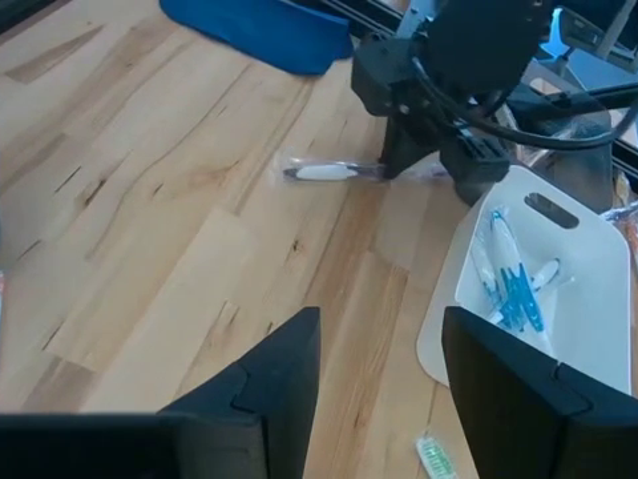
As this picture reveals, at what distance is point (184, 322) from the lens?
304mm

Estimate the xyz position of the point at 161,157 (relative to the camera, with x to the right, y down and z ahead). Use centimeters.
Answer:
(-13.0, -6.8, 36.7)

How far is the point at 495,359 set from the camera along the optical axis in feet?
0.244

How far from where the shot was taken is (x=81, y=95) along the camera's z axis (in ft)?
1.230

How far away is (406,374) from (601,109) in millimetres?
410

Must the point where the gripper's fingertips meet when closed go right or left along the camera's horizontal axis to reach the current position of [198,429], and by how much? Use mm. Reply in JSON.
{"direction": "left", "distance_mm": 28}

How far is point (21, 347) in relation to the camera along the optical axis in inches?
10.59

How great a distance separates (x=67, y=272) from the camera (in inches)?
11.78

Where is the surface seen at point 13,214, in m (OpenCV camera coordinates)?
(-0.208, -0.017, 0.308)

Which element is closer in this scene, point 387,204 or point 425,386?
point 425,386

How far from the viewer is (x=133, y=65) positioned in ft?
1.340

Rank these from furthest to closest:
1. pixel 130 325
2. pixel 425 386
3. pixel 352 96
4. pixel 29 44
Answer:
pixel 352 96 → pixel 29 44 → pixel 425 386 → pixel 130 325

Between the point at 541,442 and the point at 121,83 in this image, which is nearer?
the point at 541,442

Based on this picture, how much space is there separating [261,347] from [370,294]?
28.7 cm

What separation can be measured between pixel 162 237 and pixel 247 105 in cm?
16.8

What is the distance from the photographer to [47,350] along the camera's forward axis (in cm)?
27.3

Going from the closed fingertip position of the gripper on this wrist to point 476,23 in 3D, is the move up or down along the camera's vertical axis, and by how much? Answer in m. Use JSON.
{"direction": "up", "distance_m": 0.144}

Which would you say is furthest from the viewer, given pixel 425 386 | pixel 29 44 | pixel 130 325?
pixel 29 44

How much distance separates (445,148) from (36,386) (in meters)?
0.317

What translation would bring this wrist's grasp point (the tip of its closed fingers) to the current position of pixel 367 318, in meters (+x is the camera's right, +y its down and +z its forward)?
(0.022, 0.044, 0.240)

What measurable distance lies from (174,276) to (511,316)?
0.272m

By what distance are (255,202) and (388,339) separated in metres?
0.160

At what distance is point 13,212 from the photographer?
309 mm

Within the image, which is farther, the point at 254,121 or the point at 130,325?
the point at 254,121

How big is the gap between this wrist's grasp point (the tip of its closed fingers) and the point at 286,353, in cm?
3.9

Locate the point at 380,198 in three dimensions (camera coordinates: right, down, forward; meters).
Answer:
(0.061, -0.039, 0.418)

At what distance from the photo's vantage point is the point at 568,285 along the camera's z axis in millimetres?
410
